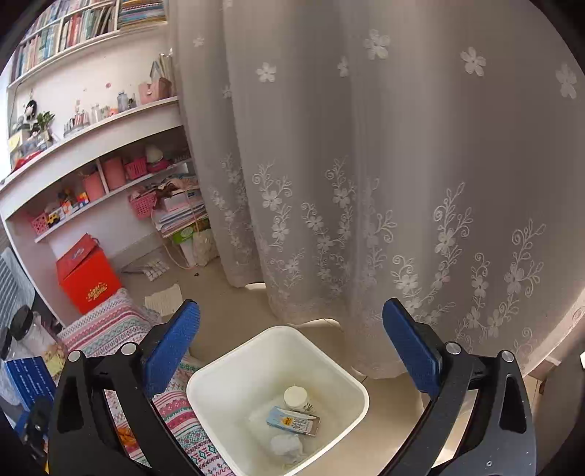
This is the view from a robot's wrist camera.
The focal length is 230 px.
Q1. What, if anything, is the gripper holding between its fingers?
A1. Nothing appears to be held.

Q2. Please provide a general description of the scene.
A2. The photo shows an indoor space with a white container holding a few small items, next to a surface covered by a patterned cloth. Pale, translucent curtains with white floral designs hang behind it, and shelves with books, baskets and assorted objects stand on the left. Parts of a black and blue gripper are visible along the lower edge.

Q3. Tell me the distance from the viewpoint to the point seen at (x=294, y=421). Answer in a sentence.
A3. The camera sees the point seen at (x=294, y=421) at a depth of 38.8 centimeters.

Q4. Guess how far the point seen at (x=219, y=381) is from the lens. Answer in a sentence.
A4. The picture puts the point seen at (x=219, y=381) at a depth of 32.4 centimeters.

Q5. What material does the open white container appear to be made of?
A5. The open white container appears to be made of plastic.

